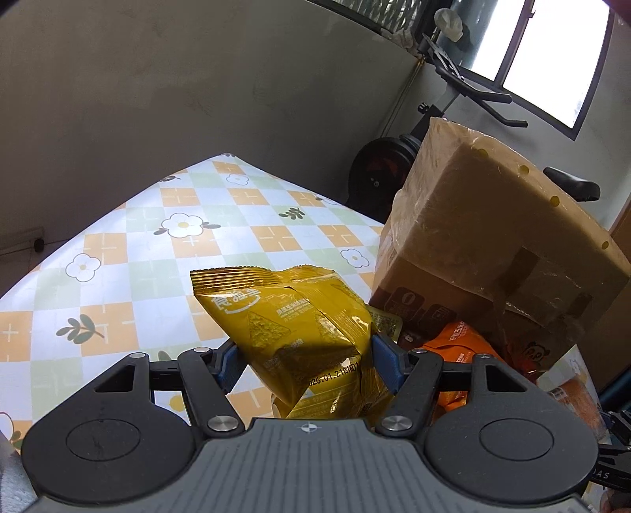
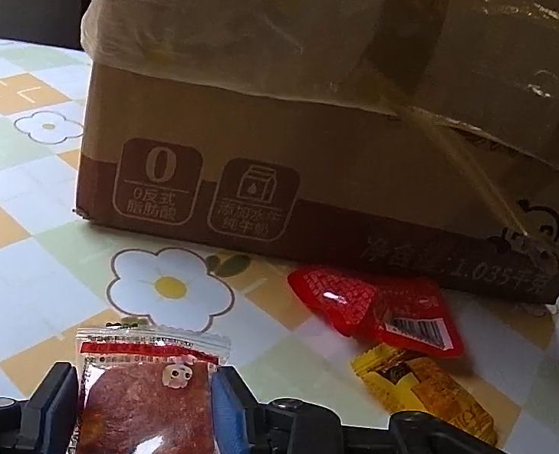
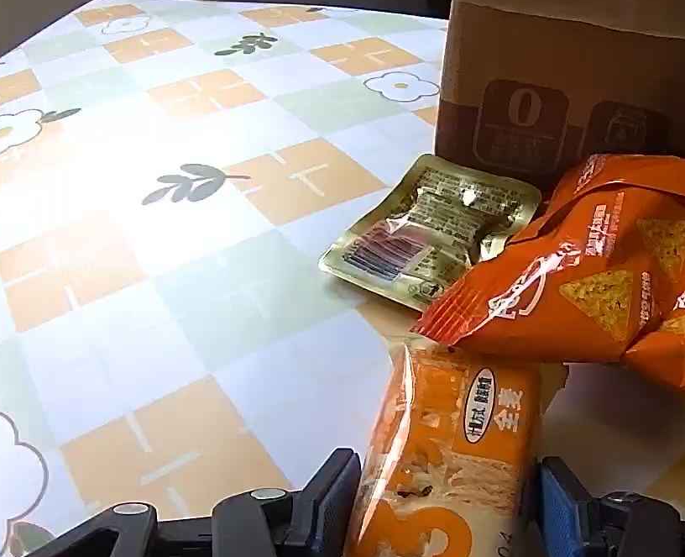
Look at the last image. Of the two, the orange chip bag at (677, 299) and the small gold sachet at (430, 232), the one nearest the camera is the orange chip bag.
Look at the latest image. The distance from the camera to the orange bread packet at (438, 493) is 12.1 cm.
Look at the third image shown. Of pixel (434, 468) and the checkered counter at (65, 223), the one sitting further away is the checkered counter at (65, 223).
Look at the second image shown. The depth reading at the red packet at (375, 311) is 25.6 cm.
